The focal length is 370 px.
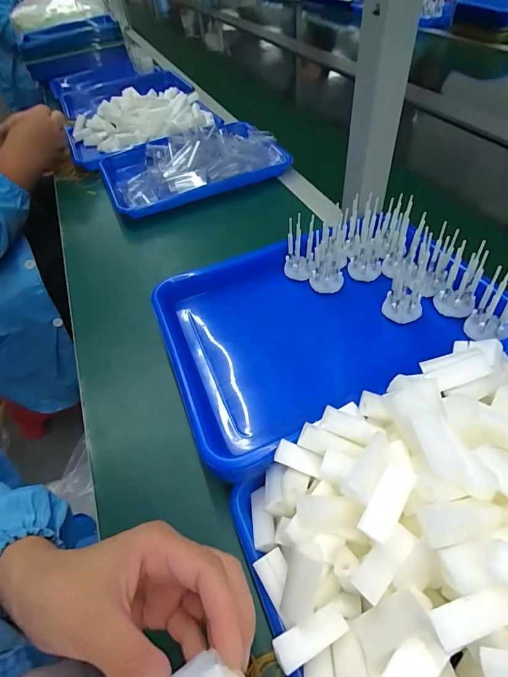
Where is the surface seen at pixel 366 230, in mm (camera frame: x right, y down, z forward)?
(134, -129, 444)

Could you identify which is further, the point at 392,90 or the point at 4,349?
the point at 4,349

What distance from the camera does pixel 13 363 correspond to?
0.899 m

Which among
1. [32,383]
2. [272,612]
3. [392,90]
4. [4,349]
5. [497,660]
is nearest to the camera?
[497,660]

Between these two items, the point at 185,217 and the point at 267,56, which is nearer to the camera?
the point at 185,217

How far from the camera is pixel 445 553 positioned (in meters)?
0.198

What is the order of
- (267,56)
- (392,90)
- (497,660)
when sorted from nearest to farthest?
(497,660) < (392,90) < (267,56)

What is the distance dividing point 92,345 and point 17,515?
51.4 cm

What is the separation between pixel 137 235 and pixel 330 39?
2335 millimetres

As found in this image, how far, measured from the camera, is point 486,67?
1342mm

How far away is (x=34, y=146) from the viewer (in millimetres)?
826

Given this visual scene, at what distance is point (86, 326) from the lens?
2.355ft

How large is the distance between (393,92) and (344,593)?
0.486 metres

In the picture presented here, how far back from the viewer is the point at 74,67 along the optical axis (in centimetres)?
131.0

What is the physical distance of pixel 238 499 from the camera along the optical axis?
30.1 centimetres

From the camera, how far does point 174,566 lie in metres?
0.199

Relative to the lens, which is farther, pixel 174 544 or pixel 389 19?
pixel 389 19

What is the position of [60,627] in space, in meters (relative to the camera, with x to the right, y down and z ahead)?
(-0.097, 0.145, 0.186)

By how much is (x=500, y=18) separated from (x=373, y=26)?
1.252m

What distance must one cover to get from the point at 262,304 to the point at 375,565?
1.035 ft

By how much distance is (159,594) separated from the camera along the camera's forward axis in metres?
0.219

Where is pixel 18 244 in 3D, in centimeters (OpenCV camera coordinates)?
(-48.9, -19.5, 77.0)

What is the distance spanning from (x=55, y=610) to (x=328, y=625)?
0.158m
